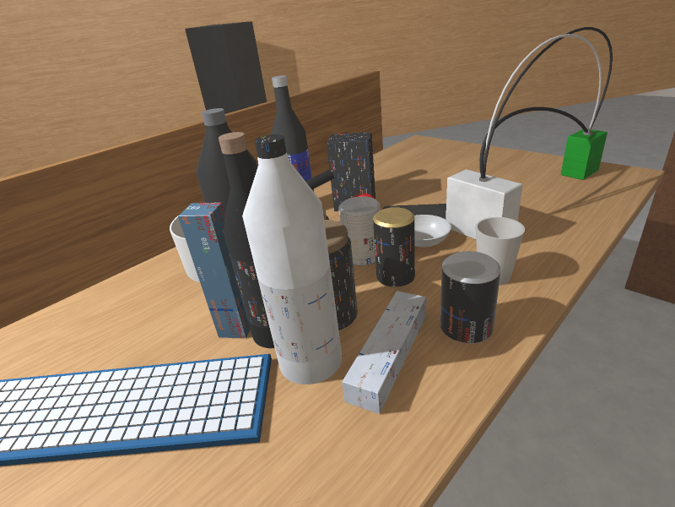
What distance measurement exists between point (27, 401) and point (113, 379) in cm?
10.7

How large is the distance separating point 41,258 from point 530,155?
1220 millimetres

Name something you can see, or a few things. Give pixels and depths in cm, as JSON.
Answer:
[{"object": "bottle", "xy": [292, 265], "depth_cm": 44.7}, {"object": "bowl", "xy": [430, 230], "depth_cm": 84.1}, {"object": "can", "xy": [360, 227], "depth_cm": 72.2}, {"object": "cup", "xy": [500, 246], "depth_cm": 63.0}]

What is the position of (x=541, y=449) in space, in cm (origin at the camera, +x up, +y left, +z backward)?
(-52.5, -54.5, -111.1)

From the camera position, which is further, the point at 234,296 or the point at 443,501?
the point at 443,501

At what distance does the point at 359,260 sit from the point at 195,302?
0.978 ft

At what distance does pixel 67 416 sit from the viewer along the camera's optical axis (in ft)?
1.70

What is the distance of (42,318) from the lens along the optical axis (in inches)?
28.78

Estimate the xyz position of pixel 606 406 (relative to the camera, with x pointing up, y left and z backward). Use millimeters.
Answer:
(-442, -776, -1200)

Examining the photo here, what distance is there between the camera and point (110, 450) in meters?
0.47

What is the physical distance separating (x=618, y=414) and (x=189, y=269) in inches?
48.11

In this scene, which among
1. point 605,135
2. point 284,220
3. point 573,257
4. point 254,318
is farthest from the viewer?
point 605,135

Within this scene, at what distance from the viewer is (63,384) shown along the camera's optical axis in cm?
56.5

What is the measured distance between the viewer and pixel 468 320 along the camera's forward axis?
0.55 m

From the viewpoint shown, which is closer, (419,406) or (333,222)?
(419,406)

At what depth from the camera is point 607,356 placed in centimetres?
135.6

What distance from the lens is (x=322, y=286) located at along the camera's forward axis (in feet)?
1.58

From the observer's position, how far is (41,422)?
517 millimetres
